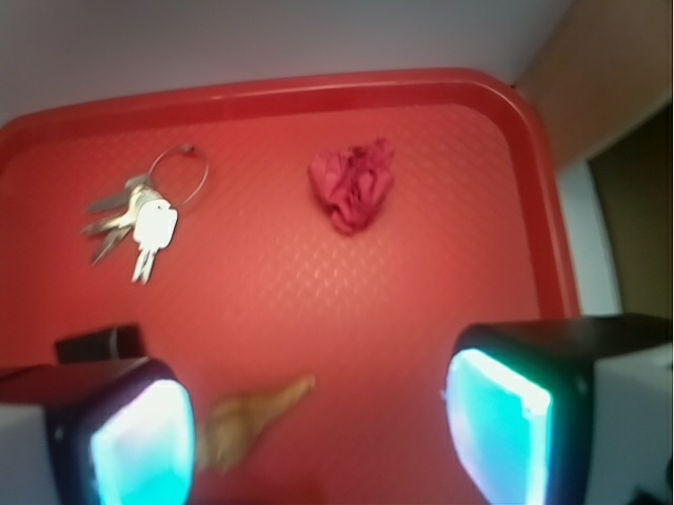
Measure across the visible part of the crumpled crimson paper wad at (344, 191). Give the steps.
Real size ≈ 4.4 cm
Edge pixels: (316, 199), (393, 178)
Apparent size = √((393 - 316)² + (199 - 178)²) = 80 px
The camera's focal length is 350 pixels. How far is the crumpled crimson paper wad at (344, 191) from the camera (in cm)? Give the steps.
Depth = focal length × real size / apparent size = 350 × 4.4 / 80 = 19.3 cm
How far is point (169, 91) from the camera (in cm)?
22.8
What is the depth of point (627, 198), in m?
0.205
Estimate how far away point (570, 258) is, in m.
0.198
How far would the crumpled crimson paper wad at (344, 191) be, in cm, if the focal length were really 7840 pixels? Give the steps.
Depth = focal length × real size / apparent size = 7840 × 4.4 / 80 = 431.2 cm
